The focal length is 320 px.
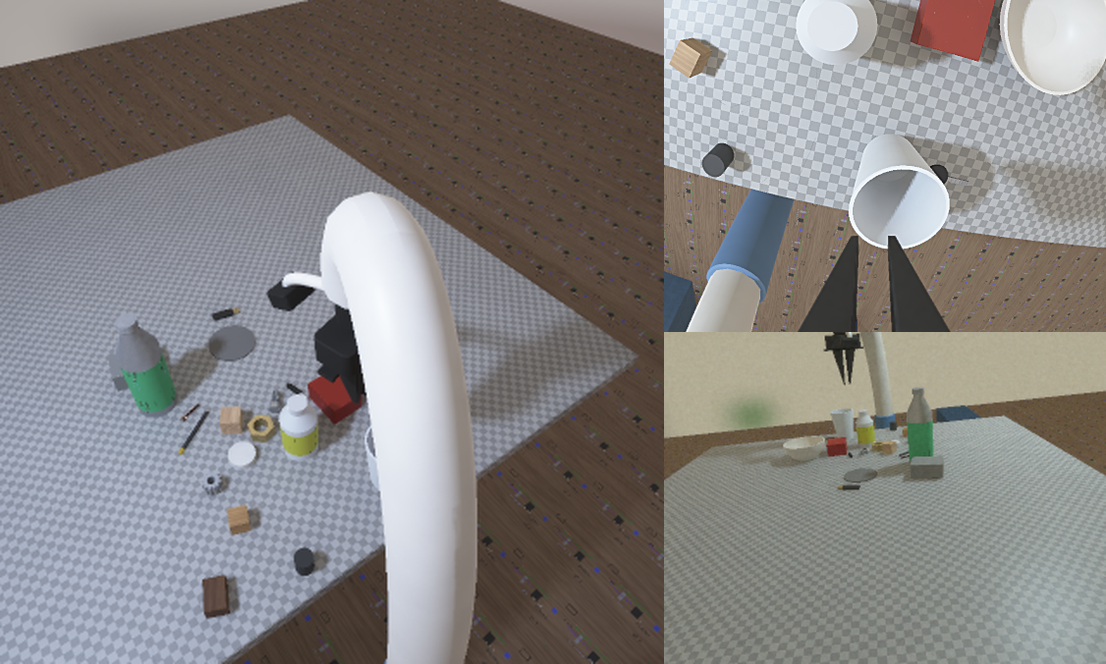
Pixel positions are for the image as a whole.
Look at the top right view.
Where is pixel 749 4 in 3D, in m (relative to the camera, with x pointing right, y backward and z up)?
(-0.129, -0.255, 0.153)

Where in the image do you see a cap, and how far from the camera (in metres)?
(718, 159), 0.291 metres

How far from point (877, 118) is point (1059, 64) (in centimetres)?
20.4

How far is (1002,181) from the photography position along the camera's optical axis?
1.200ft

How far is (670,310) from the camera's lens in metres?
1.32

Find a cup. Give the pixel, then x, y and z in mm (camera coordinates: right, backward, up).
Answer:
(897, 195), at (13, -327, -30)

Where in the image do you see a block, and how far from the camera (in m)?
(954, 12), 0.242 m

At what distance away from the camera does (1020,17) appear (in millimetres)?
277

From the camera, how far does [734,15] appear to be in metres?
0.26

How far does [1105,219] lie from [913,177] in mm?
346

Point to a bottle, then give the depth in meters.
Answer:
(836, 25), 0.170 meters

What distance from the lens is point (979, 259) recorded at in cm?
160.2

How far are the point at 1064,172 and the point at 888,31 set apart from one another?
284 millimetres

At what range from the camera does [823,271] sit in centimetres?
155.1

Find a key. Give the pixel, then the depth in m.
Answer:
(946, 177), 0.352 m

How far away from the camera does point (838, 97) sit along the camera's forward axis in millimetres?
306

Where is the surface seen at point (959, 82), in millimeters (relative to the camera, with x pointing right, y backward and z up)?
(76, -308, 85)

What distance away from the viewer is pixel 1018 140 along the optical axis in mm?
343
